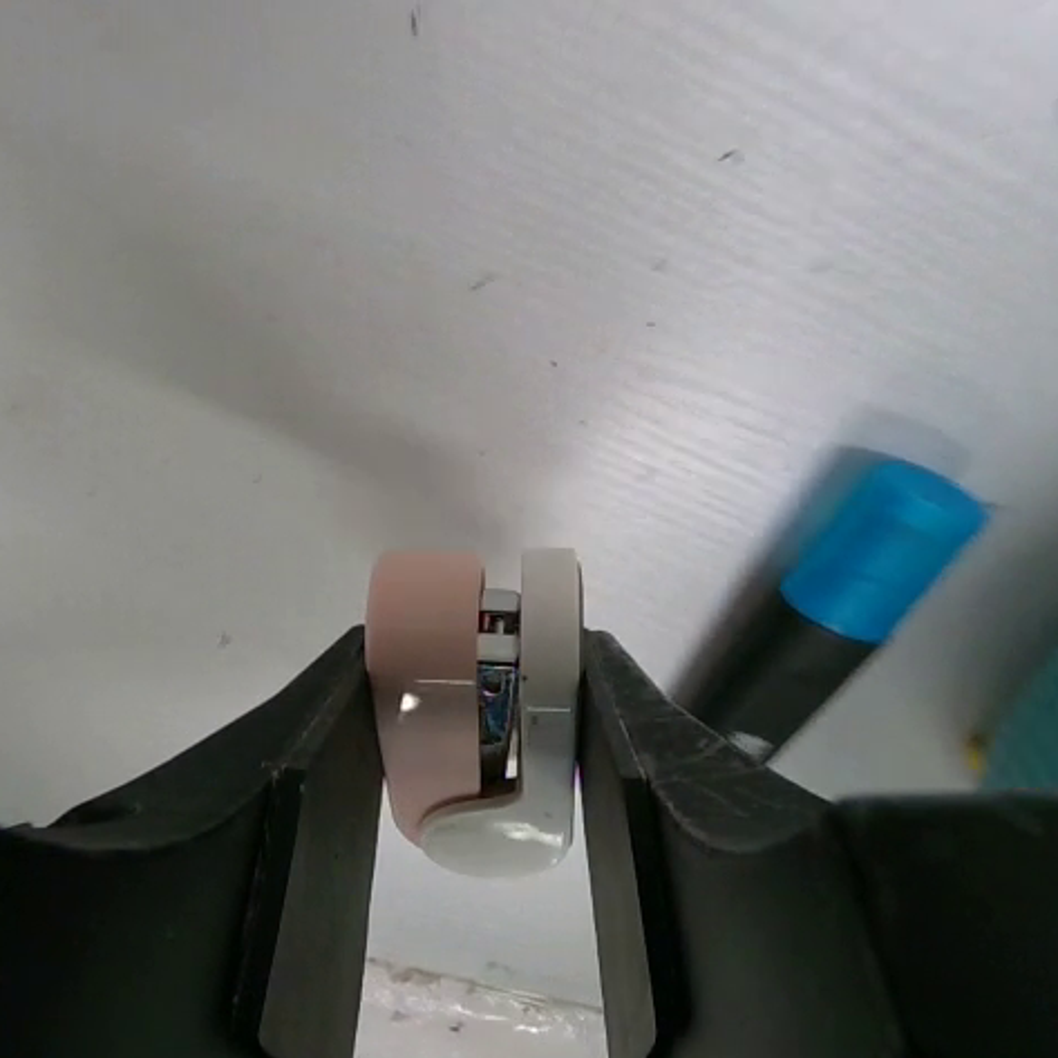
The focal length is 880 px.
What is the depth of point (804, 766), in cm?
21.9
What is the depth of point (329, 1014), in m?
0.098
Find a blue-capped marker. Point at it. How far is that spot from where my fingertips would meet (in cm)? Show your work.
Where the fingertips would meet: pixel (484, 645), depth: about 14.9 cm
Blue-capped marker: pixel (907, 520), depth: about 15.7 cm
Ahead = object depth - fingertip depth = 15.7 - 14.9 = 0.8 cm
Right of the fingertips: about 7.6 cm
Down from the fingertips: about -2.2 cm
Straight-line distance = sqrt(ahead^2 + right^2 + down^2) = sqrt(0.8^2 + 7.6^2 + (-2.2)^2) = 8.0 cm
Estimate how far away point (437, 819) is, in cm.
13.9
